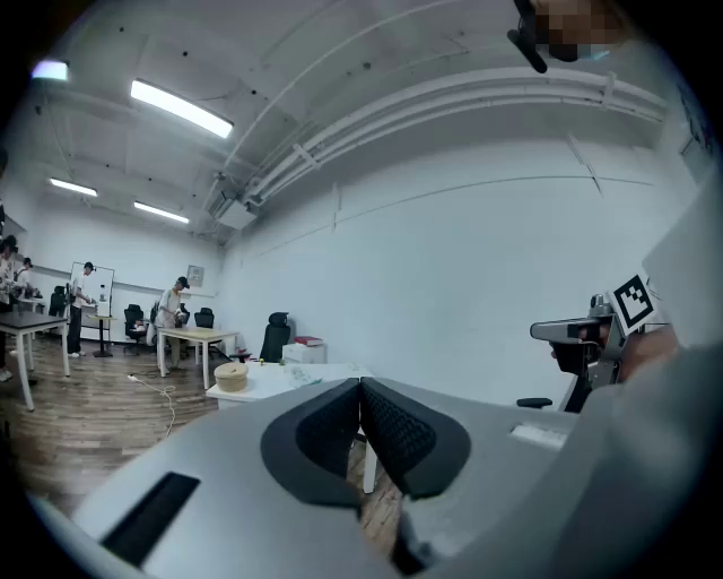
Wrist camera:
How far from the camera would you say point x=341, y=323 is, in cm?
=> 156.5
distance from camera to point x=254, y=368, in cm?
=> 102.3
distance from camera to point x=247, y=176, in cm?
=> 224.0
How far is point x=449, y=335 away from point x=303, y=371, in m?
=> 0.969
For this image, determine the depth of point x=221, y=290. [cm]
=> 376.1
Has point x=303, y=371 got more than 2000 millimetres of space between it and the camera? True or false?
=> False
